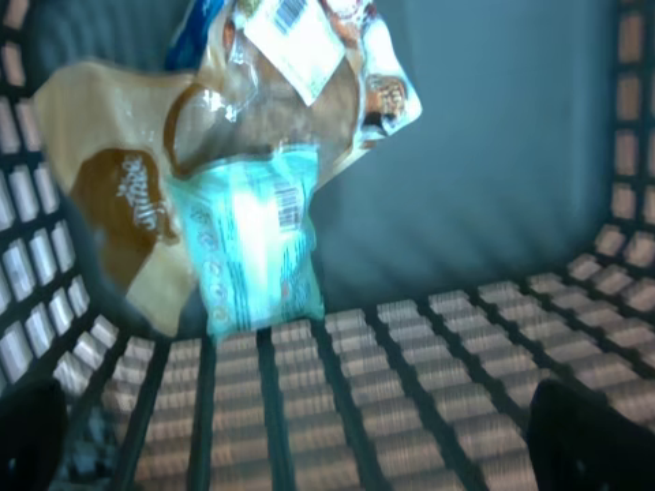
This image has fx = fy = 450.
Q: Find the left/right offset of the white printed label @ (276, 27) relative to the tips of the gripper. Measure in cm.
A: Left 0.8 centimeters.
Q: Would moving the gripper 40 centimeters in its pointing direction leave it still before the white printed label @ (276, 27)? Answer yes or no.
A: No.
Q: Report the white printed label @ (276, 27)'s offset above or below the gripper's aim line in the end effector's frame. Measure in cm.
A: Up 7.3 centimeters.
